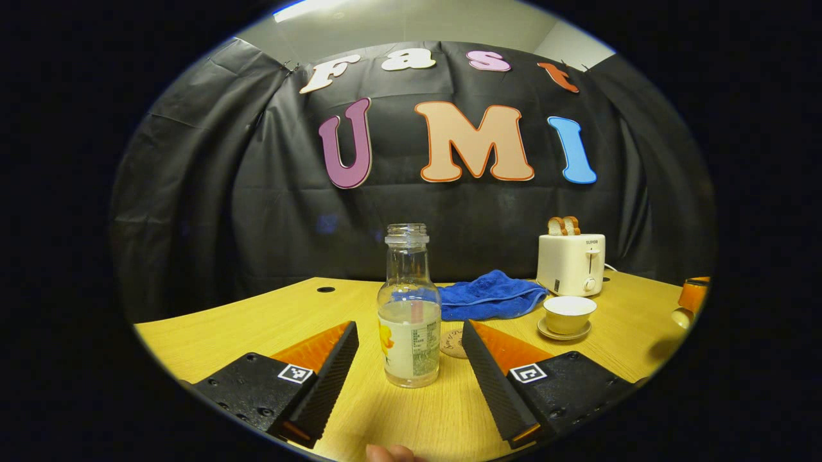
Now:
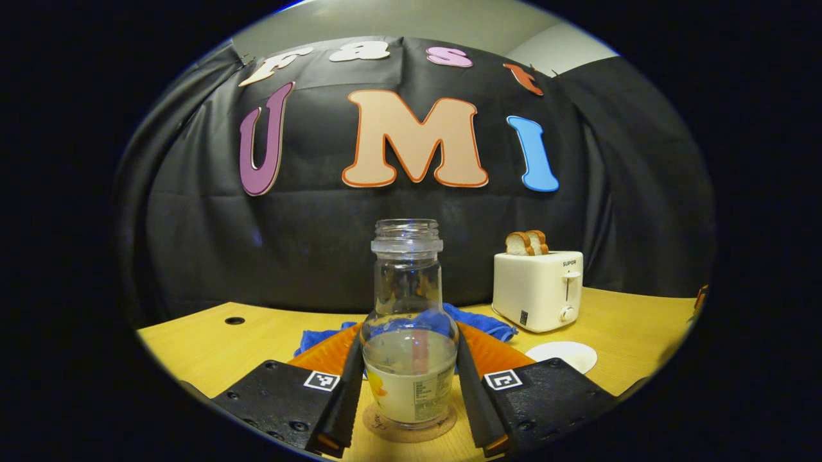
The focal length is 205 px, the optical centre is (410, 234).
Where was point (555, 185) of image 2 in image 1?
[592, 177]
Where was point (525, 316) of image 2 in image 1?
[557, 284]
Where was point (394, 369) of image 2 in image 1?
moved
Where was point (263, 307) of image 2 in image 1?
[346, 279]
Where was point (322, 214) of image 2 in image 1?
[404, 205]
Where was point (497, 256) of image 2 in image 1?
[541, 237]
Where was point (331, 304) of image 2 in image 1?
hidden
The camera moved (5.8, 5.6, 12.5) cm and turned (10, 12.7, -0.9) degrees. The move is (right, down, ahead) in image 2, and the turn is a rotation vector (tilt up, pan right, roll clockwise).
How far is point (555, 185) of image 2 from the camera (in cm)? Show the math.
Same point in image 1: (592, 177)
Lens distortion: too large to triangulate
Estimated depth ≈ 49.6 cm
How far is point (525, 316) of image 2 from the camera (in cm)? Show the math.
Same point in image 1: (557, 284)
Lens distortion: too large to triangulate
Estimated depth ≈ 30.5 cm
